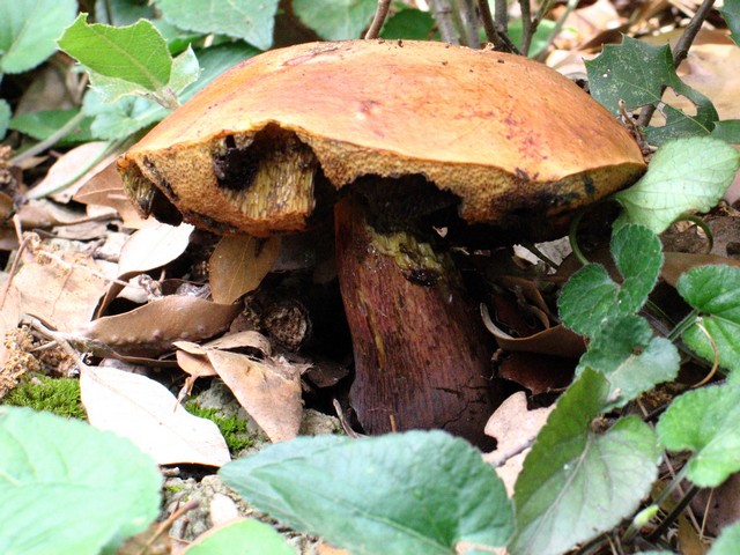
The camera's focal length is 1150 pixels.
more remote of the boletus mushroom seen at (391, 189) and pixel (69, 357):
Pixel (69, 357)
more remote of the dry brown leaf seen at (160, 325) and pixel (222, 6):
Pixel (222, 6)
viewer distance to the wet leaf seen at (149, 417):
262mm
